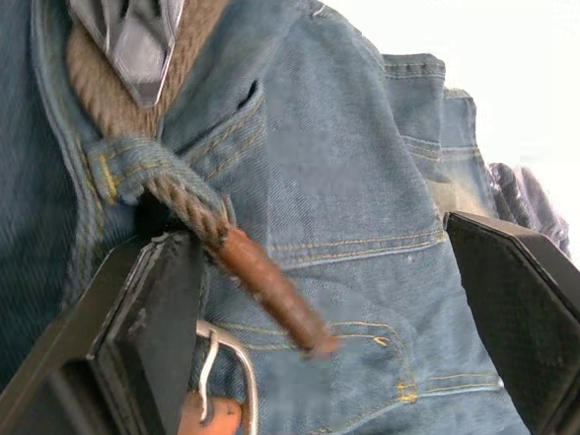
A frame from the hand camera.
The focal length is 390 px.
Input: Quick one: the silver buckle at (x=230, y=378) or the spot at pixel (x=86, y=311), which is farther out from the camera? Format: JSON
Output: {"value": "silver buckle at (x=230, y=378)"}
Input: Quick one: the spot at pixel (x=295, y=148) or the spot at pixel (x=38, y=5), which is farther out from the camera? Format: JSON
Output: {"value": "spot at pixel (x=295, y=148)"}
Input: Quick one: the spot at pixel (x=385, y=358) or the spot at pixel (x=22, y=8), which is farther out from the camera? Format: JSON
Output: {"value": "spot at pixel (x=385, y=358)"}
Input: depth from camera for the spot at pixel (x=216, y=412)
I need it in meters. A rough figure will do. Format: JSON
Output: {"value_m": 0.11}
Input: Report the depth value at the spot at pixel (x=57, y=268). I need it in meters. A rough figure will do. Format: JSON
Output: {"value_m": 0.09}
